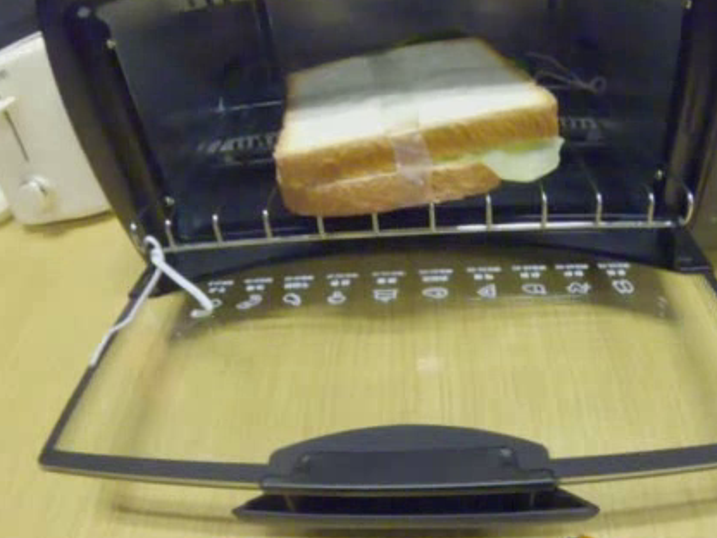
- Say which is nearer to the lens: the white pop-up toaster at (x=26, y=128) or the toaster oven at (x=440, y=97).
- the toaster oven
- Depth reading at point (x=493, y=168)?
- approx. 20.0 cm
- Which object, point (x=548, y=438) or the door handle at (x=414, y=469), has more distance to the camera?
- point (x=548, y=438)
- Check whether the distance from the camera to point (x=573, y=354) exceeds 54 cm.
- nope
